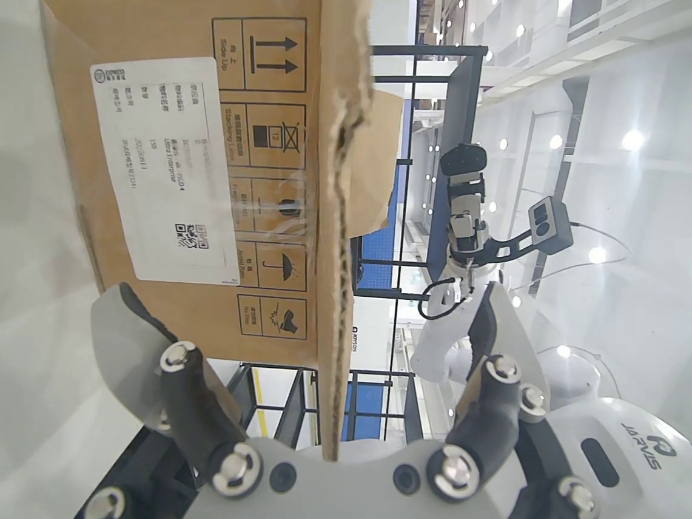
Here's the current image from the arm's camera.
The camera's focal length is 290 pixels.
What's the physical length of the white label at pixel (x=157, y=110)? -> 5.0 inches
